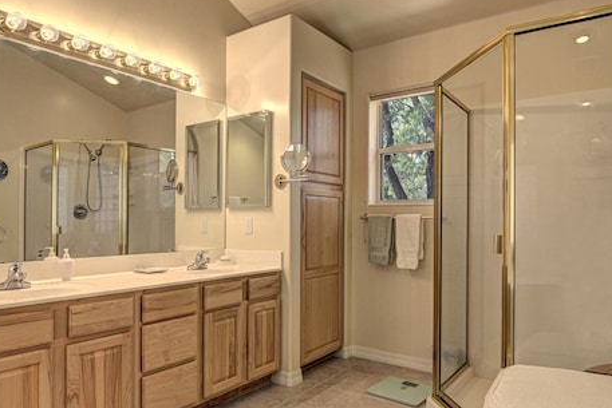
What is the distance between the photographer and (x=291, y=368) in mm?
2989

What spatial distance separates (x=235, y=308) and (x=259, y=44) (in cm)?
193

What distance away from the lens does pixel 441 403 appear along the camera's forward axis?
8.07ft

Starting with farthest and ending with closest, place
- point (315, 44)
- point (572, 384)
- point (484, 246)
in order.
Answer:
point (315, 44)
point (484, 246)
point (572, 384)

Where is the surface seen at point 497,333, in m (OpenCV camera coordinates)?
(1.14, 0.78, 2.50)

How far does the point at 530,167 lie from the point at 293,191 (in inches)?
59.4

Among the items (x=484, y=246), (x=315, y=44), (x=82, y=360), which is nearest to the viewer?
(x=82, y=360)

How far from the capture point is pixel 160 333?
218 centimetres

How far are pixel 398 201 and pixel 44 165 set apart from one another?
8.27 ft

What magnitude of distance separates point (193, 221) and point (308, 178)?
0.90 m

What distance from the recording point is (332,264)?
11.4 ft

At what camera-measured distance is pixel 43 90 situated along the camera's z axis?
2.28m

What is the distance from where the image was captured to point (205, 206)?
3169 millimetres

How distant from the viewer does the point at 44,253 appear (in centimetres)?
224

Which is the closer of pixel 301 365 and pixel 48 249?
pixel 48 249

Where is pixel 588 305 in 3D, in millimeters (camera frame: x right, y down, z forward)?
(1642, 595, 2457)

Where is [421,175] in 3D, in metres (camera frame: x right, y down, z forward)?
(0.93, -0.22, 3.47)

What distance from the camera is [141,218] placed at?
2716mm

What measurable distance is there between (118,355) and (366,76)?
2883 mm

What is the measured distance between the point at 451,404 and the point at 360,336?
130cm

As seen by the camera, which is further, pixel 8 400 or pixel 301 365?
pixel 301 365

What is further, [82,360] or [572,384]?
[82,360]

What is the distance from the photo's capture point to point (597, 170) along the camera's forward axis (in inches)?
96.0
